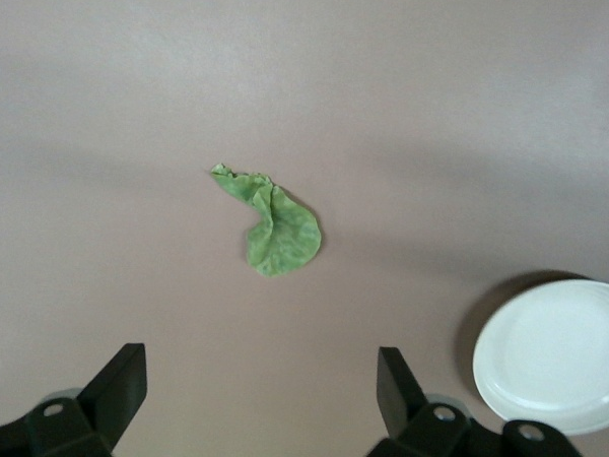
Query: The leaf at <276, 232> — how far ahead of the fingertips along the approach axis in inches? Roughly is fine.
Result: 11 inches.
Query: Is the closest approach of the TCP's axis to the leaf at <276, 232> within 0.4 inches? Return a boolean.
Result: False
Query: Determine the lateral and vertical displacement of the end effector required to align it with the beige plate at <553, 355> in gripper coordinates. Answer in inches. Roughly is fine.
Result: Right: 13 inches, down: 5 inches.
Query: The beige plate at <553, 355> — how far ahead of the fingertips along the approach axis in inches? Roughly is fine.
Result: 11 inches.
